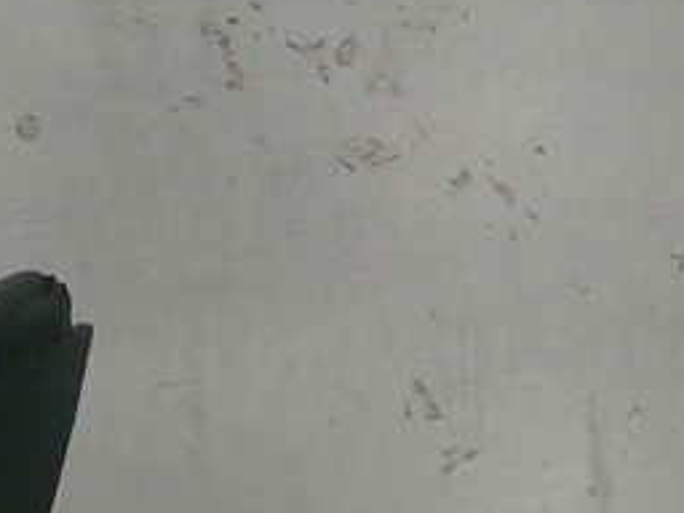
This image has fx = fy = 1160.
Q: Is the spot at (x=303, y=169) out past 30 in from the camera? (Y/N)
A: N
Q: Estimate the camera's range to the spot at (x=305, y=255). Use inches.
A: 13.8 in
Q: Where along the depth axis is the spot at (x=650, y=474), counting from the camera, in inches?
A: 15.7 in
Q: i need the depth for the spot at (x=530, y=418)
Use inches.
A: 15.0 in
Q: What distance separates the spot at (x=671, y=145) from the camera, in inches?
A: 16.3 in
Q: Give an estimate of the distance between the spot at (x=303, y=169) and the spot at (x=650, y=474). Use inches.
A: 6.4 in
Q: Does the spot at (x=463, y=321) sit beyond the 7 in mark from the camera? (Y/N)
A: Y
Q: Estimate how far from the lens the spot at (x=599, y=233) is. Use inches.
A: 15.7 in
